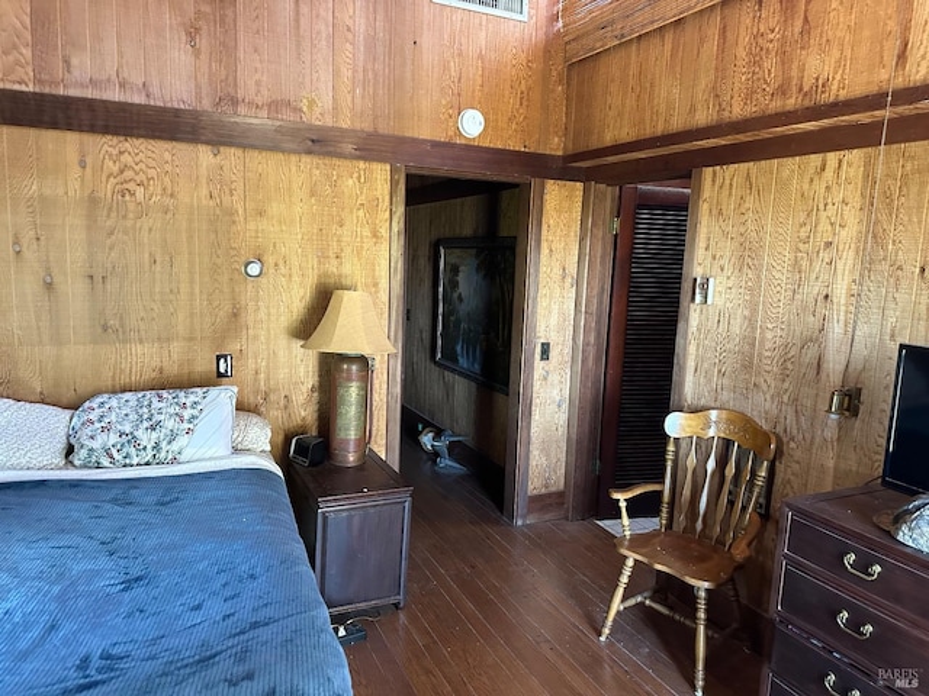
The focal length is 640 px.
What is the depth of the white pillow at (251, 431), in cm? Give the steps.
Edge pixels: (251, 412), (251, 452)
Actual size ≈ 18.5 cm
Apparent size = 452 - 412 = 40 px
Distance = focal length × actual size / apparent size = 640 × 18.5 / 40 = 296.0 cm
